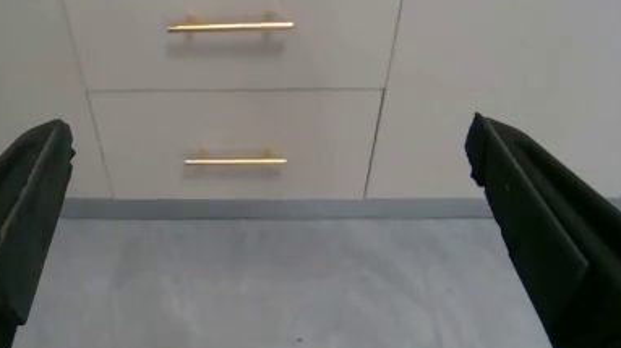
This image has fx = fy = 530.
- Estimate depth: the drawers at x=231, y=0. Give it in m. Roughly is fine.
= 0.63
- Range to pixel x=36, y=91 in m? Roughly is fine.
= 0.70
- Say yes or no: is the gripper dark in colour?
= Yes, the gripper is dark in colour.
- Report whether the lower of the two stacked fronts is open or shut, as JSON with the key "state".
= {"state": "shut"}
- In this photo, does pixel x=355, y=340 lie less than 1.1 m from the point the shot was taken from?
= Yes.
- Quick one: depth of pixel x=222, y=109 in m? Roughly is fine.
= 0.76
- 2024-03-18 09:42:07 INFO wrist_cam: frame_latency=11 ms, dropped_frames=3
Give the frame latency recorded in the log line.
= The frame latency recorded is 11 ms.
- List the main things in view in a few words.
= Cabinet drawers, metal handles, grey floor, black gripper jaws
